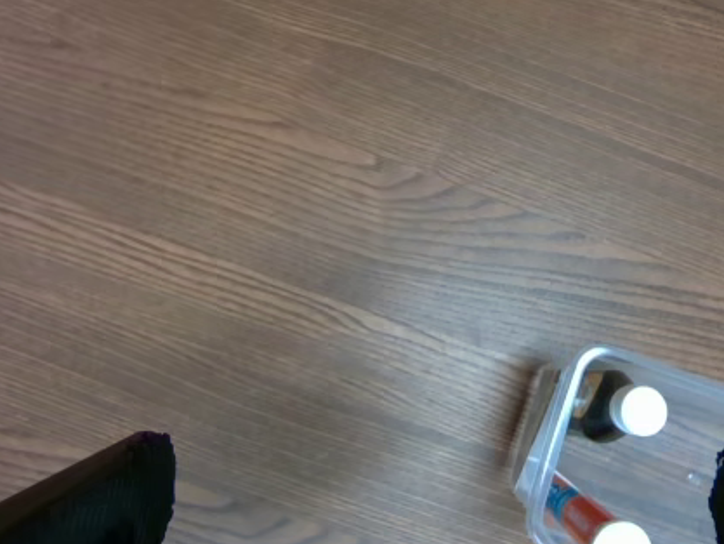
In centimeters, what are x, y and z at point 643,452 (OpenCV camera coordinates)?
(22.9, 14.8, 43.3)

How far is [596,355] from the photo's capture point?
1.117 ft

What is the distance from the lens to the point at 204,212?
462 millimetres

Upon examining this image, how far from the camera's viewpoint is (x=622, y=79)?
48.0 centimetres

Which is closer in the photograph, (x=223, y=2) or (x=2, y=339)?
(x=2, y=339)

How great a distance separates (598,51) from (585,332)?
0.255 metres

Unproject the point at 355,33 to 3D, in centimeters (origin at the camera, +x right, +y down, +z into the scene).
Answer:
(-0.5, -20.4, 48.5)

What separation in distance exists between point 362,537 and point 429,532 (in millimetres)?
51

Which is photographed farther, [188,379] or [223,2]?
[223,2]

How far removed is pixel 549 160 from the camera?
0.469 meters

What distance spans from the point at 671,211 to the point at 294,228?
324 mm

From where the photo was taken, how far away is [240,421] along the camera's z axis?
43.8cm

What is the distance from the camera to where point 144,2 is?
488 millimetres

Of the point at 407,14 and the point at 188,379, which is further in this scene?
the point at 407,14

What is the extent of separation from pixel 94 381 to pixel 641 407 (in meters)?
0.382

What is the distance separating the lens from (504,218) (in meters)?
0.461

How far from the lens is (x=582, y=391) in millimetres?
376

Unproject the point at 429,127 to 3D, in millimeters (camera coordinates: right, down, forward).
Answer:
(58, -122, 473)

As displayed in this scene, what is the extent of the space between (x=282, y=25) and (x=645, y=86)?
1.066 feet

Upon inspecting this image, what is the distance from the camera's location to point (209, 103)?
47.5 cm

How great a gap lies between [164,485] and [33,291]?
40.9 centimetres
